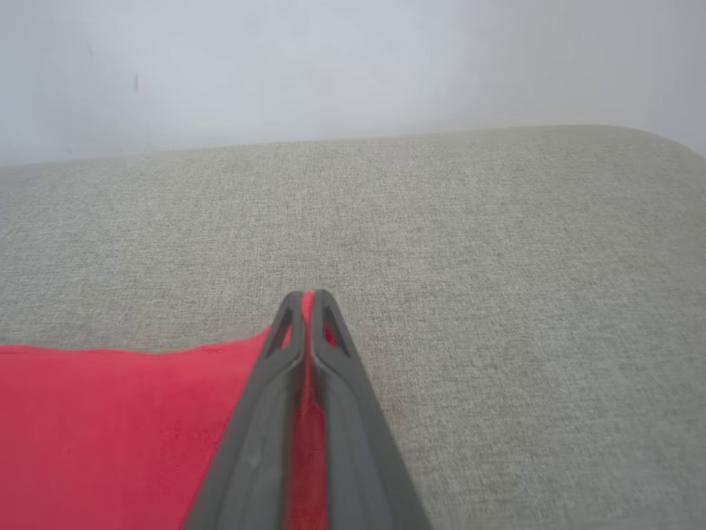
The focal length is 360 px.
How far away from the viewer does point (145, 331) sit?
0.15 meters

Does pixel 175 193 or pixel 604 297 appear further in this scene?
pixel 175 193

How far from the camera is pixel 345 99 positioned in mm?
394

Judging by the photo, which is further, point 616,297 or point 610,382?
point 616,297

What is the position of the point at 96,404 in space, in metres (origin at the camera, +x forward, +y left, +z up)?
(0.127, 0.100, -0.054)

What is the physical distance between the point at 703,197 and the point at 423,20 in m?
0.27

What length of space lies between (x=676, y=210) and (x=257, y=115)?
1.199 feet

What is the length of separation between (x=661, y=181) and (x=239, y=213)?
267 millimetres

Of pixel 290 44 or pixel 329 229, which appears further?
pixel 290 44

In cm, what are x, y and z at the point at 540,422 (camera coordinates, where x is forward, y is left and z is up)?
(13.3, -6.9, -5.8)

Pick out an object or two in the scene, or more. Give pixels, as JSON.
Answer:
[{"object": "red cloth", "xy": [34, 434]}]

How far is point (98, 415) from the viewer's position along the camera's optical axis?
0.12m

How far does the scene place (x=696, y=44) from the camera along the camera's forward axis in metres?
0.38

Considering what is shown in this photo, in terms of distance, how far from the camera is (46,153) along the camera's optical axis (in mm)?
400

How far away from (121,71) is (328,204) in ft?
0.99

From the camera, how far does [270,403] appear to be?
0.07m

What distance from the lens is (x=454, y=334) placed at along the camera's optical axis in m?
0.16

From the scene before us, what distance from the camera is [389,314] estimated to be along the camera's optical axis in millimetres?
162
